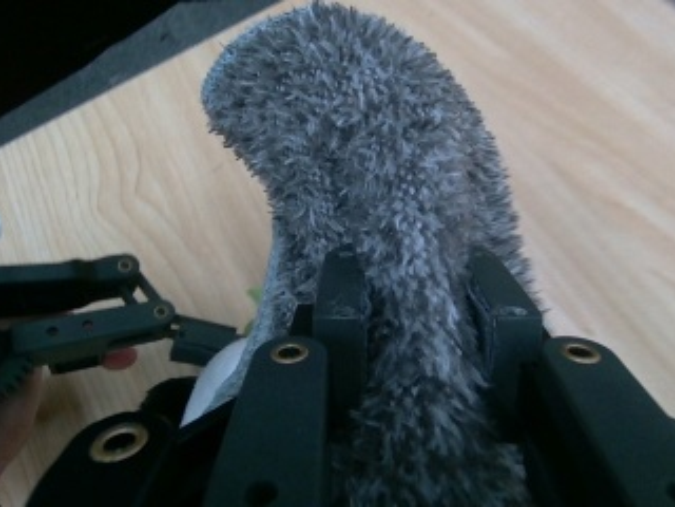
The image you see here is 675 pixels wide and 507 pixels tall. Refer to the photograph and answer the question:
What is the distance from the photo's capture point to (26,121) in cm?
128.5

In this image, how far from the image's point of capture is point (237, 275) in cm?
25.8

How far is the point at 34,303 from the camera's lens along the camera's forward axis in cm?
16.2

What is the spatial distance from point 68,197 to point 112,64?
45.56 inches

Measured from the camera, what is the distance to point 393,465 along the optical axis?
73 millimetres

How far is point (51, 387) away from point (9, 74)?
1.288 metres

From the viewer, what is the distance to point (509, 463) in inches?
2.89

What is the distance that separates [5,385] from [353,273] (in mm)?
126

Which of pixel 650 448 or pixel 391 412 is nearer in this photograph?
pixel 650 448

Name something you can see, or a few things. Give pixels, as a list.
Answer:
- cloth [378,180]

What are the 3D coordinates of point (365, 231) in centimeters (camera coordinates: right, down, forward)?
(0.6, -0.4, 8.9)

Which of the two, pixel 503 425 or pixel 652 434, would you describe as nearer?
pixel 652 434

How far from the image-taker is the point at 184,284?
0.858ft

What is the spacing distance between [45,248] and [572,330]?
0.987 feet

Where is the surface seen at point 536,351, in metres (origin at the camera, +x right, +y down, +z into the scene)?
(0.033, 0.016, 0.073)

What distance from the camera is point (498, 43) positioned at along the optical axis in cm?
29.1

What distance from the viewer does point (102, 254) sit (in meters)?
0.279

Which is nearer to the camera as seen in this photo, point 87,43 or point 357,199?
point 357,199
